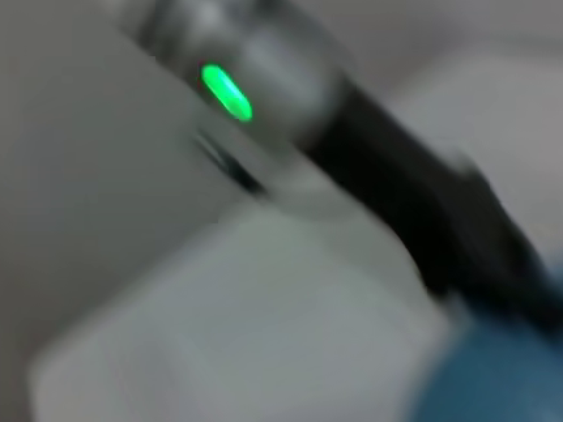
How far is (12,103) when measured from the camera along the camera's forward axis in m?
1.22

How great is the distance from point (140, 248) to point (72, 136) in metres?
0.26

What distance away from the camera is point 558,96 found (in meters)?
0.68

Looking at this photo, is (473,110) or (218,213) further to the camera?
(218,213)

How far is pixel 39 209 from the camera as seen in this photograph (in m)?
1.34

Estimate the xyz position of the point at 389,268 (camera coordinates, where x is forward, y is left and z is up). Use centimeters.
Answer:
(60.4, -8.2, -4.4)

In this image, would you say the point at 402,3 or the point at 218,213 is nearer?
the point at 402,3

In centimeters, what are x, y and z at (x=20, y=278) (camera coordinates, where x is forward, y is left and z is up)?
(141.9, 47.3, -12.3)

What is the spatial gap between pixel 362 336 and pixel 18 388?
1.20 meters

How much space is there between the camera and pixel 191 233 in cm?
141.7

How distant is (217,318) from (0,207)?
2.589 feet

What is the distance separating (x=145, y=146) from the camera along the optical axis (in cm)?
130.1

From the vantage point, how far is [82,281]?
1445 mm

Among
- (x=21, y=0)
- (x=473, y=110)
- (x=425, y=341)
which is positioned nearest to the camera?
(x=425, y=341)

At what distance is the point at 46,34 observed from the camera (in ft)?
3.83

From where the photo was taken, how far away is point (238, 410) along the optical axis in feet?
1.85

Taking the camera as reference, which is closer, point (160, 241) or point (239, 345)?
point (239, 345)

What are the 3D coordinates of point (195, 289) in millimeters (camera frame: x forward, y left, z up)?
(719, 79, -72)

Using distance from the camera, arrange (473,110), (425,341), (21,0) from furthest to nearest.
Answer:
(21,0), (473,110), (425,341)

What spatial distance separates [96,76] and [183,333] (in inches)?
26.05

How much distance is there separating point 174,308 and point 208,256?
0.07 meters

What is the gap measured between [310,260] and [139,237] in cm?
79.1

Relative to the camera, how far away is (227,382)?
0.59 meters
